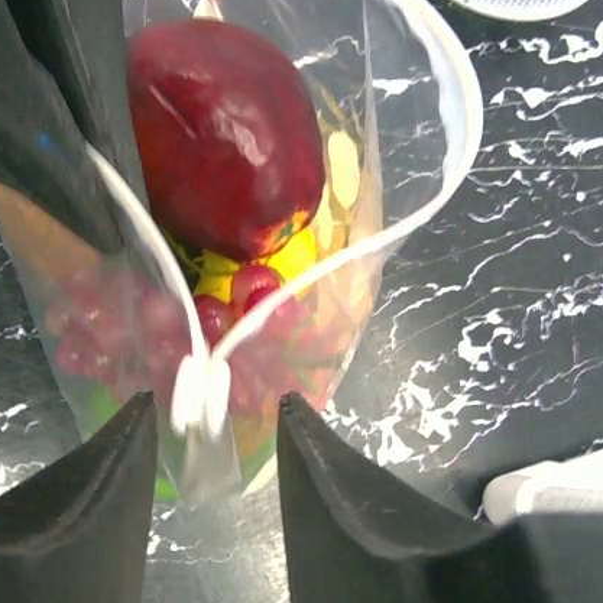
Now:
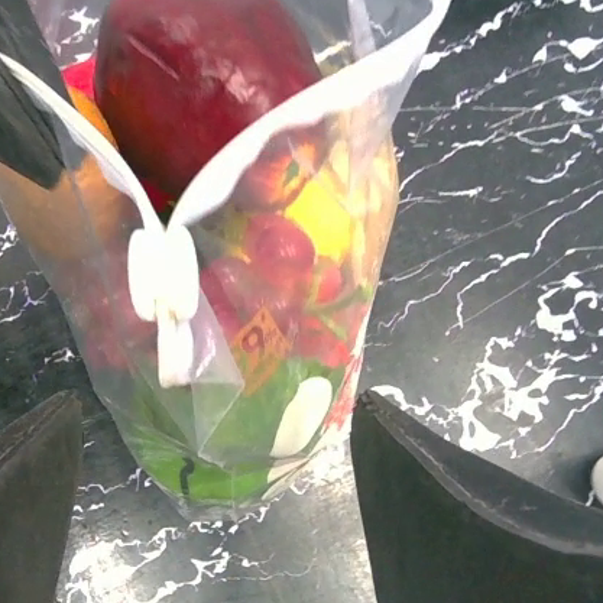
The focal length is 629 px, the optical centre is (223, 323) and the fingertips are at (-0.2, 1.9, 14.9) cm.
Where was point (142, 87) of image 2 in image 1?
[158, 136]
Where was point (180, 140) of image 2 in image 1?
[188, 192]
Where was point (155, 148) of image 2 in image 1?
[161, 191]
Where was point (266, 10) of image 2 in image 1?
[283, 80]
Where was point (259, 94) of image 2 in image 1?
[270, 166]
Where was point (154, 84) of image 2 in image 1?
[170, 136]
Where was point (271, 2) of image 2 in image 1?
[285, 68]
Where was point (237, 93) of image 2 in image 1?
[250, 160]
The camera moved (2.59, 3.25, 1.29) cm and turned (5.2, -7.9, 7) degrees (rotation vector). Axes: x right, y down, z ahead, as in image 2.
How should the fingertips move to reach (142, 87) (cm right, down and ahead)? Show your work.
Match in image 1: (158, 136)
Lens distortion: small
Without the rotation = (158, 136) rotated by (-5.2, 7.9, -7) degrees = (227, 201)
Parallax in y = 201 − 87 = 114 px
Pixels from centre = 201 − 323 = -122 px
Depth = (focal length × move down − pixels from centre × move ahead) / parallax = (629 × 3.25 − (-122) × 1.29) / 114 = (2044.25 − (-157.38)) / 114 = 2201.63 / 114 = 19.3 cm
Right of the camera = (x − centre x) × depth / focal length = (142 − 223) × 19.3 / 629 = -2.5 cm
Down from the camera = (y − centre y) × depth / focal length = (87 − 323) × 19.3 / 629 = -7.2 cm
From the fingertips = (right, down, depth) − fingertips = (-2.5, -7.2, 19.3) − (-0.2, 1.9, 14.9) = (-2.3, -9.1, 4.4) cm
Is that point where the fingertips would close? no
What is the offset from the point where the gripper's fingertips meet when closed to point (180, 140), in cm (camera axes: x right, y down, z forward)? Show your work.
Match in image 1: (188, 192)
Lens distortion: small
Without the rotation = (188, 192) rotated by (-5.2, 7.9, -7) degrees = (263, 250)
Parallax in y = 250 − 140 = 110 px
Pixels from centre = 250 − 323 = -73 px
Depth = (focal length × move down − pixels from centre × move ahead) / parallax = (629 × 3.25 − (-73) × 1.29) / 110 = (2044.25 − (-94.17)) / 110 = 2138.42 / 110 = 19.4 cm
Right of the camera = (x − centre x) × depth / focal length = (180 − 223) × 19.4 / 629 = -1.3 cm
Down from the camera = (y − centre y) × depth / focal length = (140 − 323) × 19.4 / 629 = -5.6 cm
From the fingertips = (right, down, depth) − fingertips = (-1.3, -5.6, 19.4) − (-0.2, 1.9, 14.9) = (-1.1, -7.5, 4.5) cm
Is that point where the fingertips would close? no
